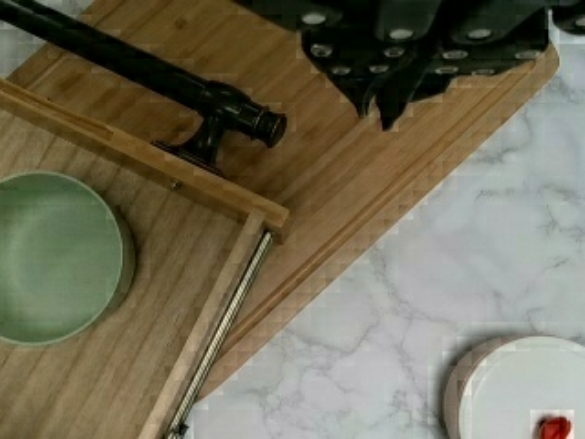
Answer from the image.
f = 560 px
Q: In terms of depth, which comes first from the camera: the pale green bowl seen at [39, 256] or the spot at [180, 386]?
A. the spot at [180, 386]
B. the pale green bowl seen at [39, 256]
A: A
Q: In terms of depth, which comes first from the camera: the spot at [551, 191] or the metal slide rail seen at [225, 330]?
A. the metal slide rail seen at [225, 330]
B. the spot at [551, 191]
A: A
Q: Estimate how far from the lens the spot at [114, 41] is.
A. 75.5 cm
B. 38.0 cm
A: B
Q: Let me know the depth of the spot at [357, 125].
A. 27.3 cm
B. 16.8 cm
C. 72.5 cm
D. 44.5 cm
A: D
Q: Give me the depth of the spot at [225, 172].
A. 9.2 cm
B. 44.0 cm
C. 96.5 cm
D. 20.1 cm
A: B
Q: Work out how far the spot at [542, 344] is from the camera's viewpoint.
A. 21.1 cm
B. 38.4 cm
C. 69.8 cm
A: B
